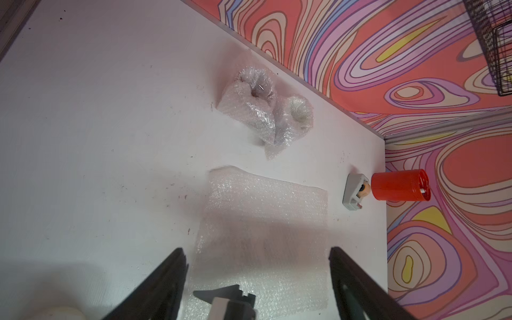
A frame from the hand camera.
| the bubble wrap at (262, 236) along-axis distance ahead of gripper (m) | 0.24 |
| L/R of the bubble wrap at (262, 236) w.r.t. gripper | right |
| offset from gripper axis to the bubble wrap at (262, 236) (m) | right 0.01 / down 0.27 |
